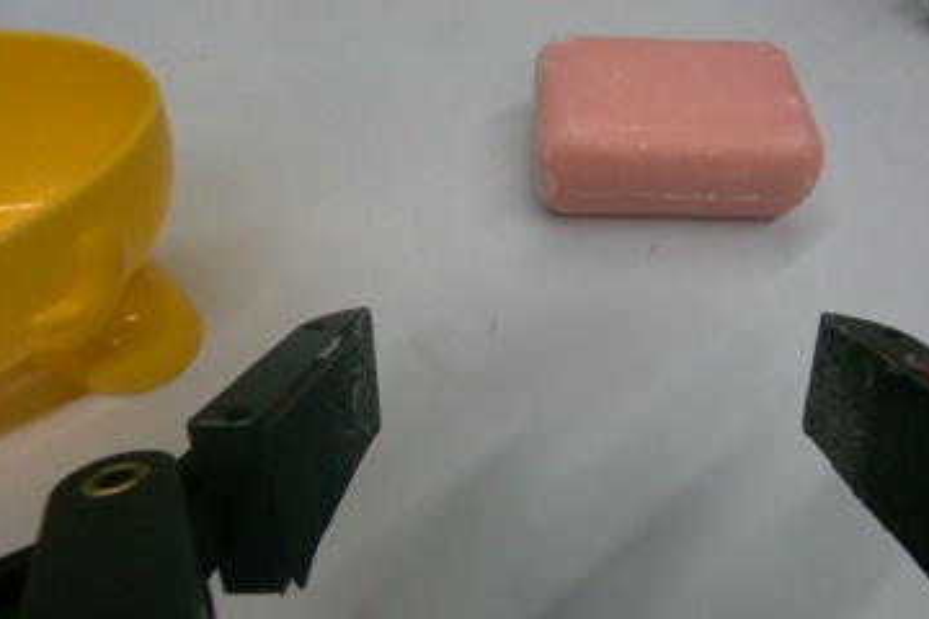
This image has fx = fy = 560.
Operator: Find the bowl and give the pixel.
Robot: (x=60, y=212)
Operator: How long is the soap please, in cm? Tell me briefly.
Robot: Along its longest axis, the soap measures 7.4 centimeters.
